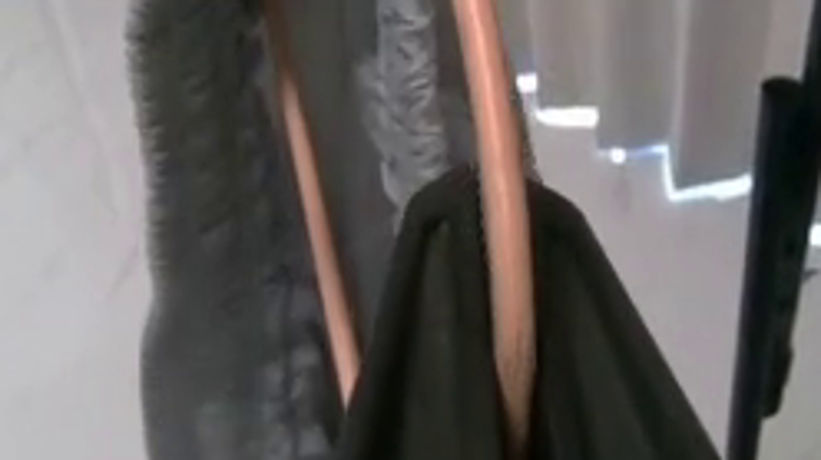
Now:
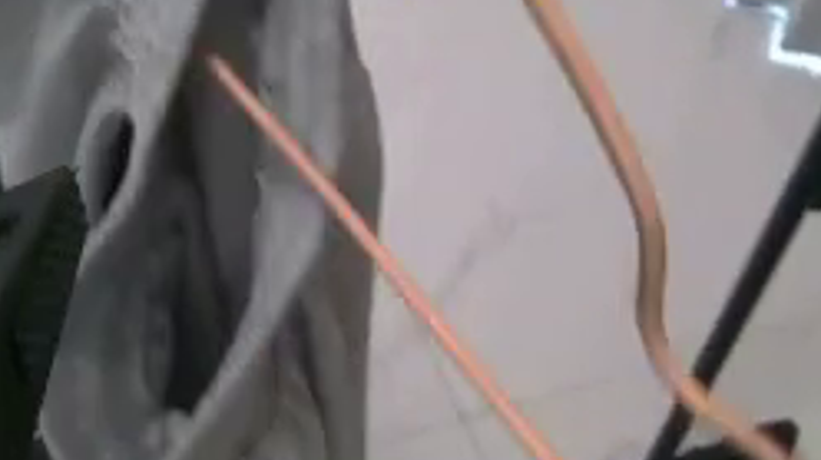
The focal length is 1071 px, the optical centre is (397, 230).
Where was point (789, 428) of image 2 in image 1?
out of view
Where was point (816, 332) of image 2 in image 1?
out of view
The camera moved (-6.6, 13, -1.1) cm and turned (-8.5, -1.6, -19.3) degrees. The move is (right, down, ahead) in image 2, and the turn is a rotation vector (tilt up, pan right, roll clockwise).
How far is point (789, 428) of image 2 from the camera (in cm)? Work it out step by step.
Match in image 1: out of view, so can't triangulate
Depth: about 121.8 cm
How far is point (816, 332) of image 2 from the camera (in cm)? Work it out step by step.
Match in image 1: out of view, so can't triangulate
Depth: about 134.2 cm
